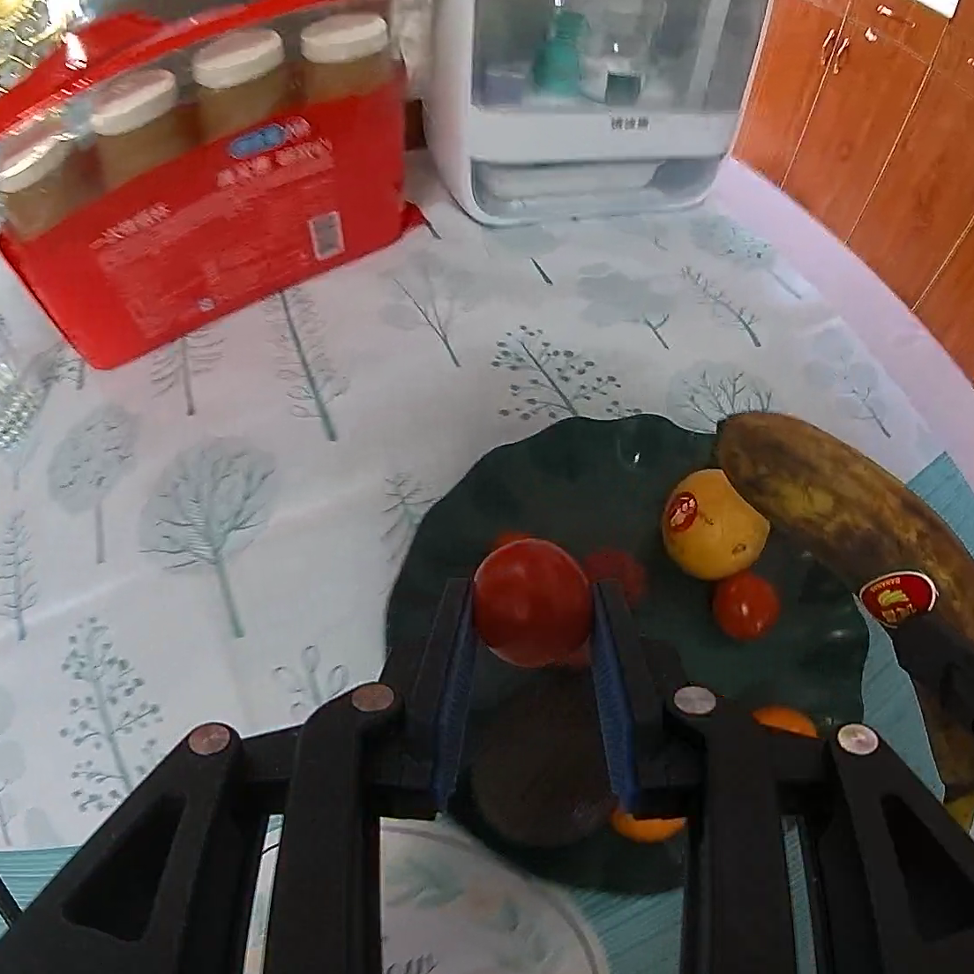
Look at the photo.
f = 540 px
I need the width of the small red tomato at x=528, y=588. 25 mm
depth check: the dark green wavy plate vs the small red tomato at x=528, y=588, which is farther The dark green wavy plate
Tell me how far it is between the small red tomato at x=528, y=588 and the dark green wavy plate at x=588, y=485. 182 mm
